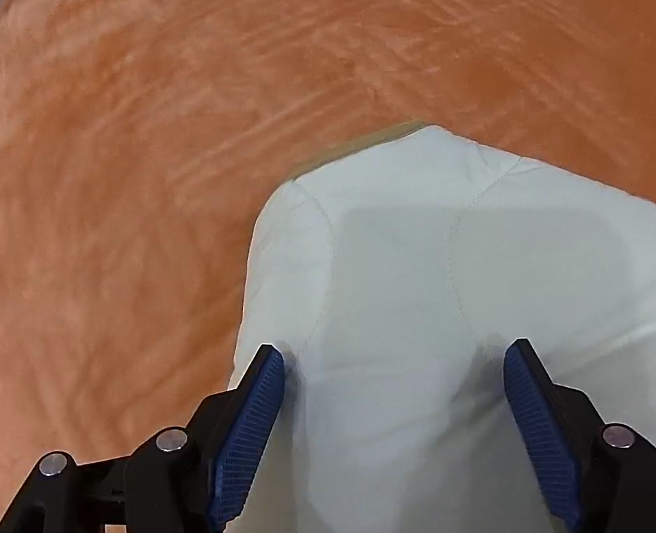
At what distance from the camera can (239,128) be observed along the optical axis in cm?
25.7

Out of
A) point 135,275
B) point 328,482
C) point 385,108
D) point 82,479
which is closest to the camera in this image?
point 82,479

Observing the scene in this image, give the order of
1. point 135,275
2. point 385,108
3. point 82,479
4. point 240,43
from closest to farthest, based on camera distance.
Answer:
point 82,479
point 135,275
point 385,108
point 240,43

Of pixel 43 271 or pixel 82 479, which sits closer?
pixel 82 479

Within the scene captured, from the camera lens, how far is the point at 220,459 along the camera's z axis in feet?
0.260

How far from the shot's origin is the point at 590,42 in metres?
0.285

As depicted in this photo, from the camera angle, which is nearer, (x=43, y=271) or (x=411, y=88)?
(x=43, y=271)

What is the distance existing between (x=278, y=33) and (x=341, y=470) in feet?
0.977

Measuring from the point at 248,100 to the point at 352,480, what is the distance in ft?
0.759

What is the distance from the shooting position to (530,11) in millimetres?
304

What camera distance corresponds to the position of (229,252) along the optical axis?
0.728 feet

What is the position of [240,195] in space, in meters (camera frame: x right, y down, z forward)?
(-0.049, -0.039, 0.236)

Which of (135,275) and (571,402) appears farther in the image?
(135,275)

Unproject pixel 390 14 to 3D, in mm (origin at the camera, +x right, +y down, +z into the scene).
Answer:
(44, -200, 303)

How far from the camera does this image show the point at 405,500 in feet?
0.415

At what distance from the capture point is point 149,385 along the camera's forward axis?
0.637 ft

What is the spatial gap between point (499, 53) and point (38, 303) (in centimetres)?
35.3

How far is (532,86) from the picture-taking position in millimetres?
262

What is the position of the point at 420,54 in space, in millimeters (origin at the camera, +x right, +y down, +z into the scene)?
(62, -151, 279)

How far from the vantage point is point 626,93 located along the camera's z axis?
0.848 feet

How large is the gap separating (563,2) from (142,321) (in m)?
0.433

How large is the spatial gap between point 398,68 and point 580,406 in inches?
9.97

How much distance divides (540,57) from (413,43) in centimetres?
10.0
